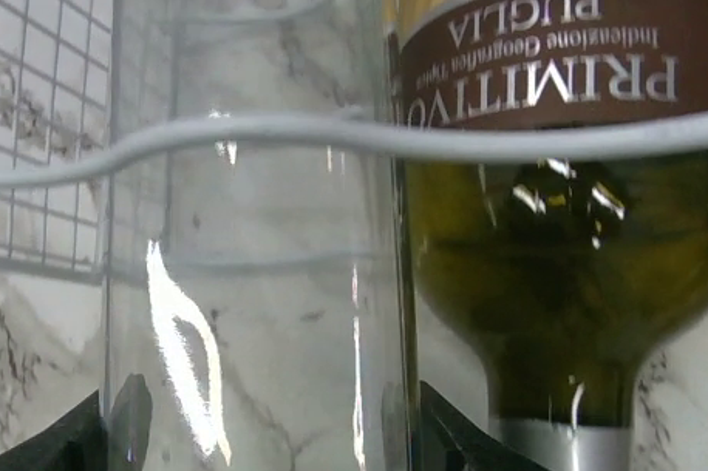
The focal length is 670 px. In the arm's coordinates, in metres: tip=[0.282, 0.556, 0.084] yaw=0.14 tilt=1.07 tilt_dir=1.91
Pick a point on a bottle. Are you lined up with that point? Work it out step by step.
Bottle: at (571, 31)
Where the gripper would land, going straight down: (275, 395)
Gap right in the image ≈ 0.065 m
Gap up in the image ≈ 0.060 m
Image right, in the arm's axes = (cos(yaw), sin(yaw)) = (cos(0.14), sin(0.14)) = (0.990, 0.140)
Image up, in the arm's axes = (-sin(yaw), cos(yaw)) = (-0.140, 0.990)
Move = gap right × image right + gap up × image up = 0.065 × (0.990, 0.140) + 0.060 × (-0.140, 0.990) = (0.056, 0.068) m
Target = tip + move = (0.282, 0.556) + (0.056, 0.068) = (0.338, 0.624) m
Length of the move = √(0.056² + 0.068²) = 0.088 m
Lined up (within 0.02 m)? 0.088 ≥ 0.02, so no
